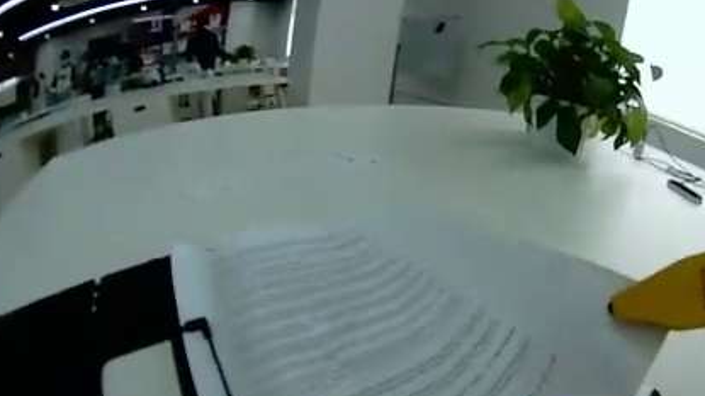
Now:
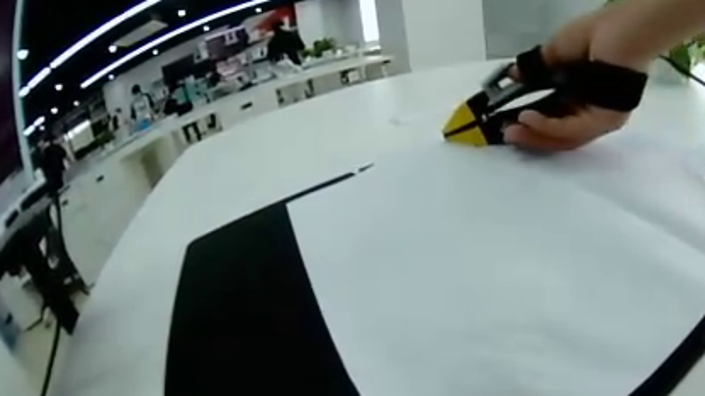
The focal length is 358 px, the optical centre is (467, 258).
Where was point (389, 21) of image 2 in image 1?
[304, 42]
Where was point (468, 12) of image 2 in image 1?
[381, 46]
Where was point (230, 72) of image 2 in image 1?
[150, 61]
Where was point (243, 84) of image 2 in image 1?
[154, 79]
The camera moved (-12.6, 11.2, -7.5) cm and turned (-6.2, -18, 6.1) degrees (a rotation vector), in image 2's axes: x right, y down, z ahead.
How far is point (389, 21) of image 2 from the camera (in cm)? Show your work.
Match in image 1: (304, 42)
Lens distortion: too large to triangulate
Depth ≈ 243.6 cm
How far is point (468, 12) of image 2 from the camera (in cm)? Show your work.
Match in image 1: (381, 46)
Lens distortion: too large to triangulate
Depth ≈ 249.1 cm
